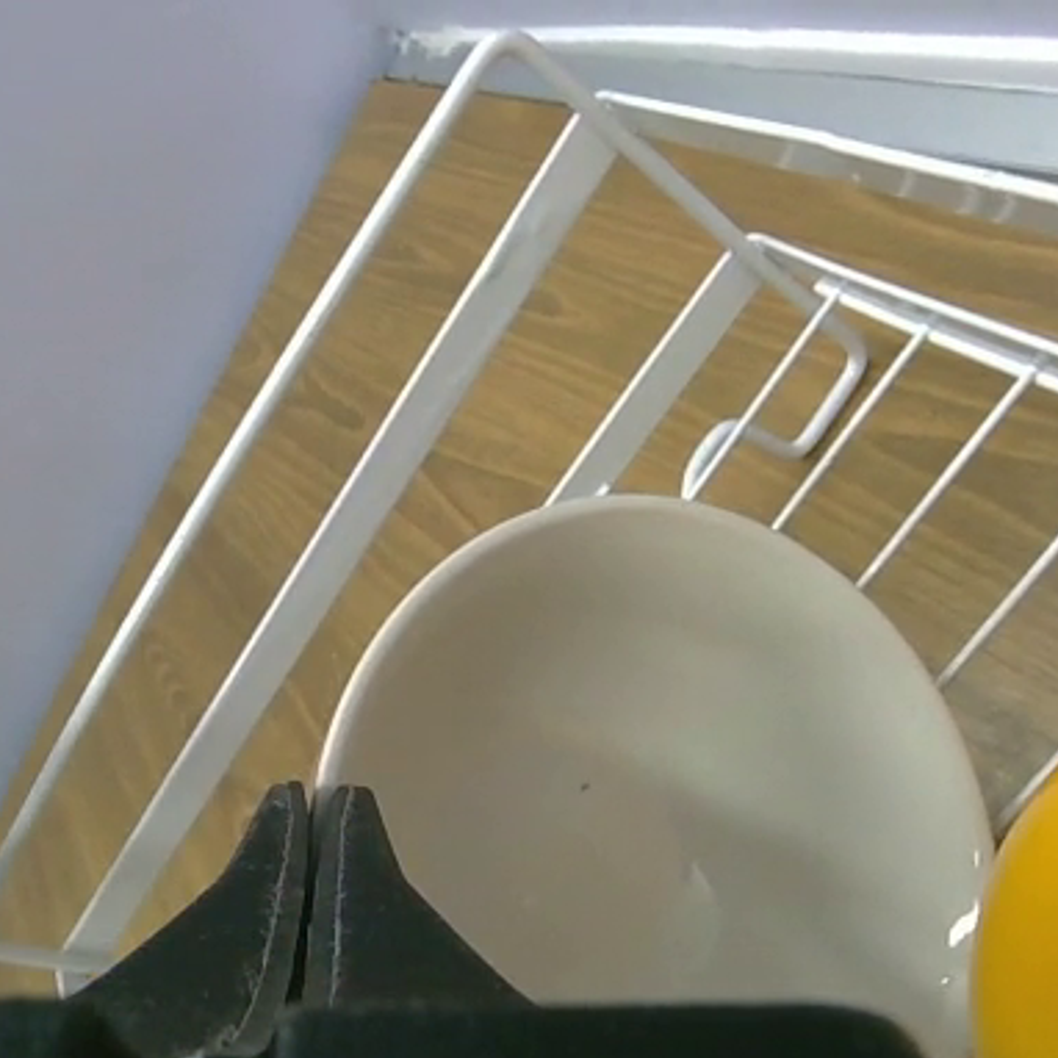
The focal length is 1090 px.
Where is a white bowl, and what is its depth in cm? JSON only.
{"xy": [668, 771], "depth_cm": 18.4}
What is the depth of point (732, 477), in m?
0.311
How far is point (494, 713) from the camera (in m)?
0.175
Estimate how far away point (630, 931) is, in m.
0.182
